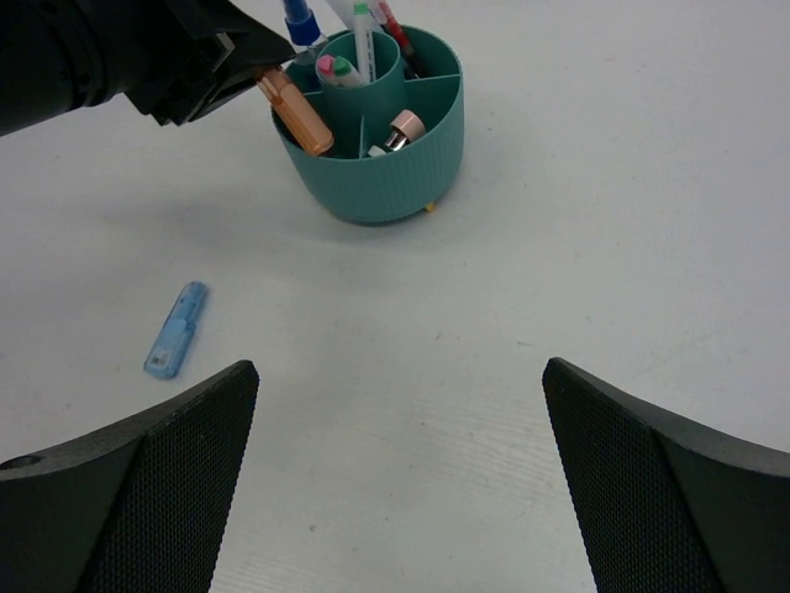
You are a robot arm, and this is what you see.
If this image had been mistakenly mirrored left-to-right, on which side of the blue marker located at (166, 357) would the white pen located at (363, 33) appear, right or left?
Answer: left
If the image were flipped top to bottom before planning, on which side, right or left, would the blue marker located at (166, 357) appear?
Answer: left
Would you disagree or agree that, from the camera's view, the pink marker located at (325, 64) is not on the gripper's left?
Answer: disagree
